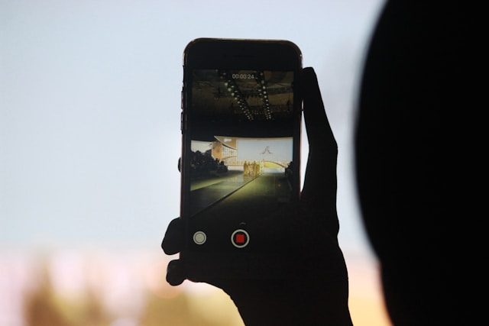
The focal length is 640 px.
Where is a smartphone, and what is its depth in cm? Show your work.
Pixel: (238, 153)
Edge pixels: (227, 276), (247, 40)
Size in the image = sqrt((247 - 227)^2 + (276 - 40)^2) = 237 px
Real size ≈ 13.4 cm
Depth = focal length * real size / size in the image = 640 * 13.4 / 237 = 36.2 cm
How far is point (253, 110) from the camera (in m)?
0.361
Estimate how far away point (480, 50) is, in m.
0.393
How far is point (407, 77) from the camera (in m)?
0.404
